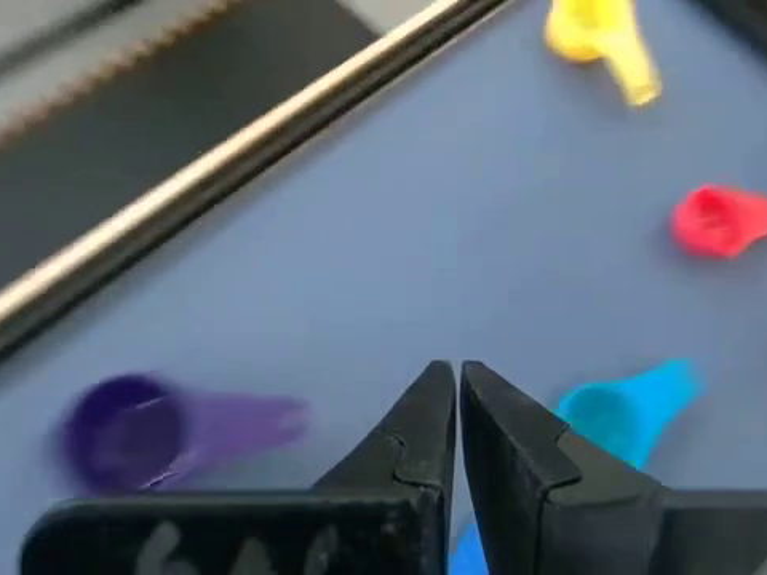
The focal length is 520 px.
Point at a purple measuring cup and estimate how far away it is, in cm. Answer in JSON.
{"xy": [152, 432], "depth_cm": 32.7}
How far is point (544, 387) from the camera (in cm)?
39.8
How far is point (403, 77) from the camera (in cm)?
48.0
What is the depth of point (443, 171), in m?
0.452
